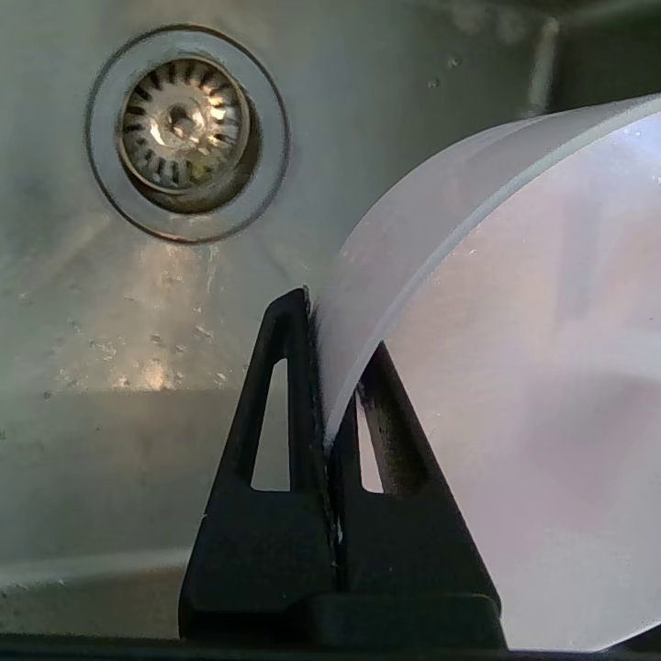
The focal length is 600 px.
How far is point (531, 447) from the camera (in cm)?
19.1
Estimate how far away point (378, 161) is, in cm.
38.8
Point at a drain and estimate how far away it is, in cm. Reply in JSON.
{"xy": [186, 120], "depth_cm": 33.9}
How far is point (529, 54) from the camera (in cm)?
38.9
